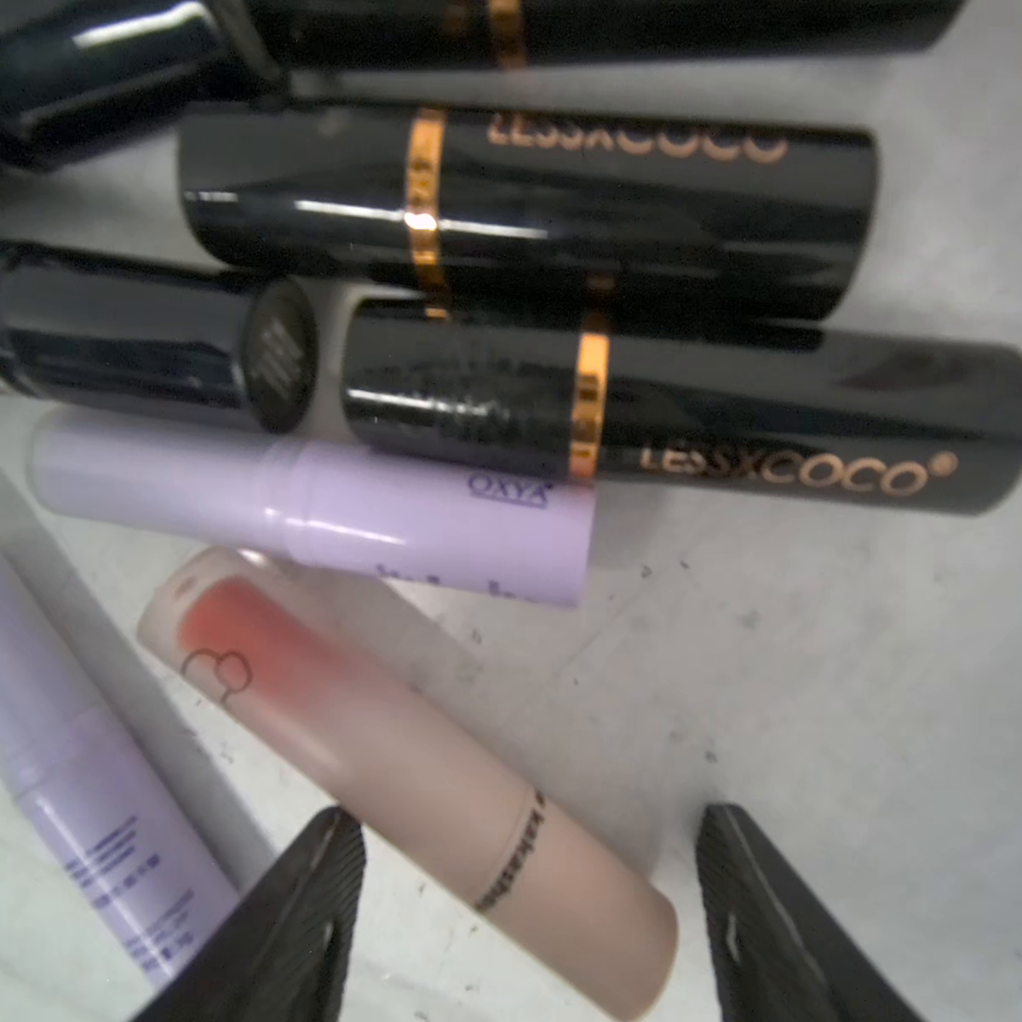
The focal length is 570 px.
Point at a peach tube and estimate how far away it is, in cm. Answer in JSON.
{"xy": [407, 772], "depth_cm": 8.5}
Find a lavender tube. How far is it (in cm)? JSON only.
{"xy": [88, 793], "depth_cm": 10.3}
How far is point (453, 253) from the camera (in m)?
0.067
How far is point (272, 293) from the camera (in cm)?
7.6
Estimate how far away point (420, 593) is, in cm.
9.5
